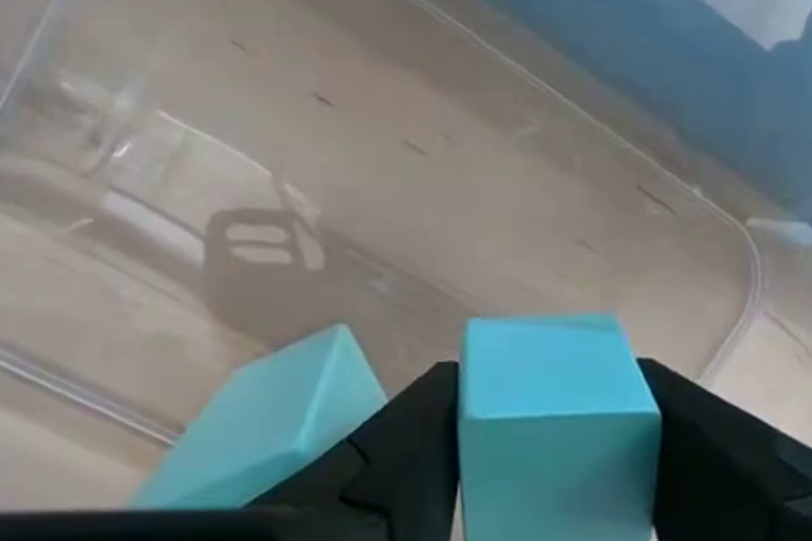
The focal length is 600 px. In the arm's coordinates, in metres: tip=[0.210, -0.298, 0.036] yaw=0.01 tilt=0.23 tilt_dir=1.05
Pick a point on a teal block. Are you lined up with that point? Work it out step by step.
Teal block: at (558, 420)
Spot straight below the gripper: (551, 385)
Error right in the picture: about -0.004 m
Error up in the picture: about 0.004 m
Picture right, in the arm's axes = (cos(yaw), sin(yaw)) = (cos(0.01), sin(0.01)) = (1.000, 0.010)
Picture up, in the arm's axes = (-sin(yaw), cos(yaw)) = (-0.010, 1.000)
Move = error right * picture right + error up * picture up = -0.004 * (1.000, 0.010) + 0.004 * (-0.010, 1.000) = (-0.004, 0.004) m
New position = tip + move = (0.210, -0.298) + (-0.004, 0.004) = (0.206, -0.294) m
Length of the move = sqrt((-0.004)^2 + 0.004^2) = 0.006 m
Lined up (within 0.02 m)? 0.006 < 0.02, so yes
